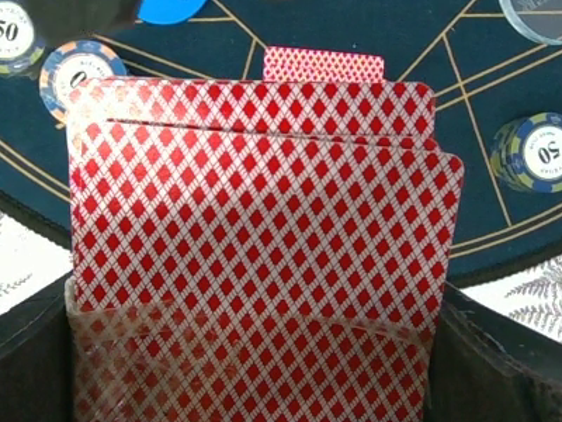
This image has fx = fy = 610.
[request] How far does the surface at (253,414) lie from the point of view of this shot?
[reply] 11 centimetres
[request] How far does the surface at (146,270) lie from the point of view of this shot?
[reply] 10 centimetres
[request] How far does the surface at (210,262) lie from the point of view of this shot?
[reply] 10 centimetres
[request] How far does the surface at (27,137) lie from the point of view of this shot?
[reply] 30 centimetres
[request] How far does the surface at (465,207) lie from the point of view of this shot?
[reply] 33 centimetres
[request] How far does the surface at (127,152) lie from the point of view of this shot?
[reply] 10 centimetres
